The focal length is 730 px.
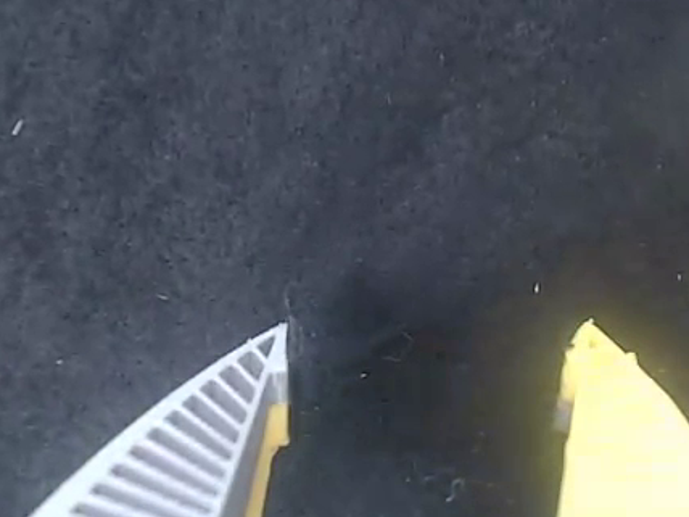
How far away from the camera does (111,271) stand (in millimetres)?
136

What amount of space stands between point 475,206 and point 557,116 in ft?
0.072

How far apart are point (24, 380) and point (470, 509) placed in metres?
0.086

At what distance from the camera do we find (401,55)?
0.130m

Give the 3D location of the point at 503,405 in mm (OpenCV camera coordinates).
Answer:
(30, 27, 137)

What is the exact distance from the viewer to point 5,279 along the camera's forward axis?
136mm

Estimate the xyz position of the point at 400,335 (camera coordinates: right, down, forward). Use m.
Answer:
(0.010, 0.014, 0.136)

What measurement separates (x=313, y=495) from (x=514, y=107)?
0.081 metres

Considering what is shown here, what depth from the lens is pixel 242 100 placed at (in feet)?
0.430

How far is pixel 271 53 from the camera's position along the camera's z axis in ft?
0.427

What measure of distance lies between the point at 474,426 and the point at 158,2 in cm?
9.6

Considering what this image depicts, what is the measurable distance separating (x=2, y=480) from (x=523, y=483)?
9.7 centimetres

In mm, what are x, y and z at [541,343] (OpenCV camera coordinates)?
(37, 16, 136)

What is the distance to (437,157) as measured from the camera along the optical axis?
5.19 inches

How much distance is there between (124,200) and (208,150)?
1.8 centimetres

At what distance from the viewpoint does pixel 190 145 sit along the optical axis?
5.21 inches

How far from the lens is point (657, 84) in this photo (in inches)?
5.11

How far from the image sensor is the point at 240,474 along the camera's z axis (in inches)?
3.92
